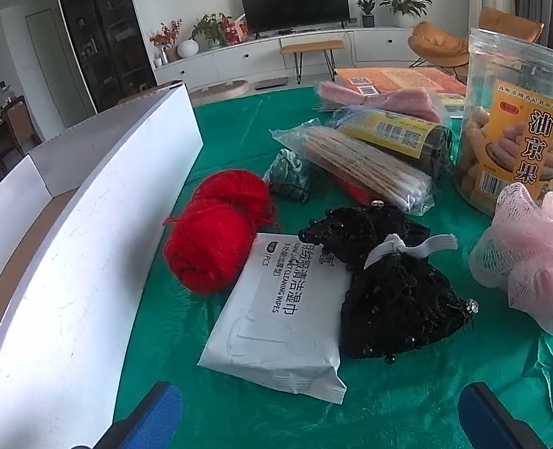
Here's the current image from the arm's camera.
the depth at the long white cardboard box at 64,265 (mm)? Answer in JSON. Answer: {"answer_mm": 181}
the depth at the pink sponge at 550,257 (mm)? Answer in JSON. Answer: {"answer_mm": 145}
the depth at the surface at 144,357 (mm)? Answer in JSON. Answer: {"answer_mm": 225}
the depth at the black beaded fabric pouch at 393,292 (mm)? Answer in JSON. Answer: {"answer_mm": 172}
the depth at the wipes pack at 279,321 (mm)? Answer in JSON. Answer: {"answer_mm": 199}
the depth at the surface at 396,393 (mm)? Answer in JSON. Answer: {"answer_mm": 167}
